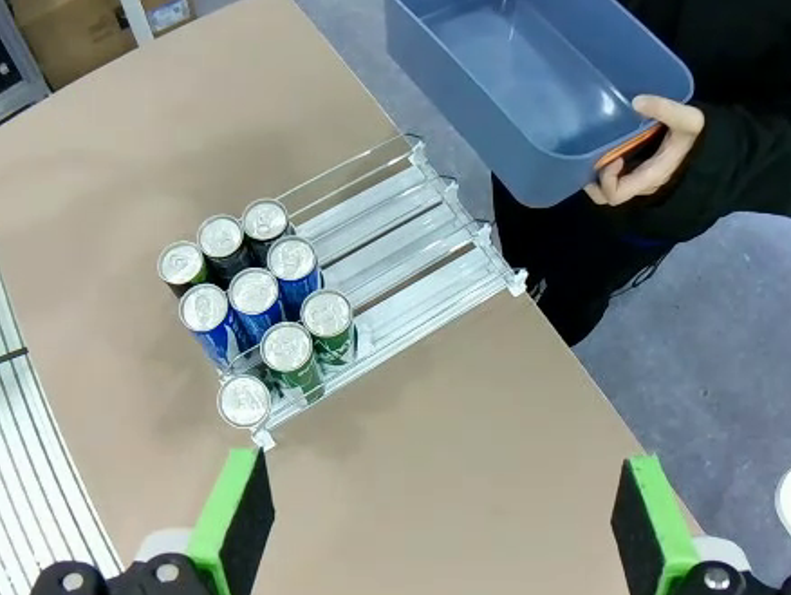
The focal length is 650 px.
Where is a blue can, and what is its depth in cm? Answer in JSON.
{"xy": [255, 297], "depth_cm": 64.1}
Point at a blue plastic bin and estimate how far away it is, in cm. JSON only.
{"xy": [528, 55], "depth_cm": 65.2}
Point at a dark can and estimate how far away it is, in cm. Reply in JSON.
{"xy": [183, 270], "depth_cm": 66.4}
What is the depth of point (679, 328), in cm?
180.8
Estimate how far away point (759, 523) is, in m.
1.601
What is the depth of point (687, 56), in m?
0.609
